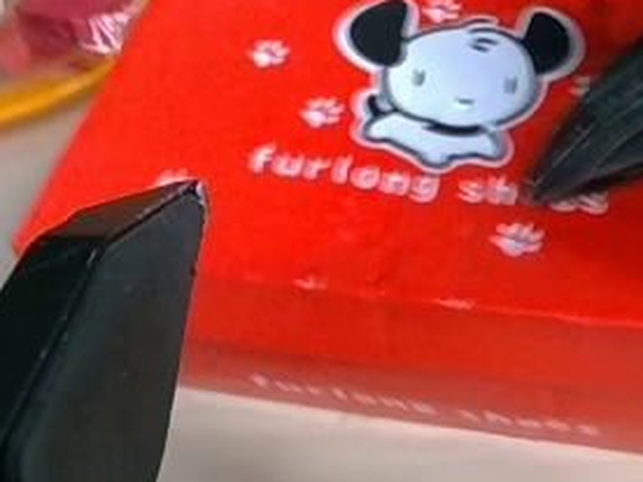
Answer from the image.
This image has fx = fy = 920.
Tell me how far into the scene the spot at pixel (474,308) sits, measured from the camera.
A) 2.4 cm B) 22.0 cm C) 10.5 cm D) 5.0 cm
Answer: B
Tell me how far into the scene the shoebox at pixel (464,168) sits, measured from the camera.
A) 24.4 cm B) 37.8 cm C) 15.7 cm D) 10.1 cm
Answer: A
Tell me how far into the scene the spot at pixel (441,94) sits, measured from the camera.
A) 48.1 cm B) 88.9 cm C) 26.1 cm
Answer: C
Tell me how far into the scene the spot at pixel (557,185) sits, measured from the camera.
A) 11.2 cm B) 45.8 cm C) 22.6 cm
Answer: C
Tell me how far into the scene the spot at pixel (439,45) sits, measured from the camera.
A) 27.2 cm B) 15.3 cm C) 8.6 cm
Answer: A
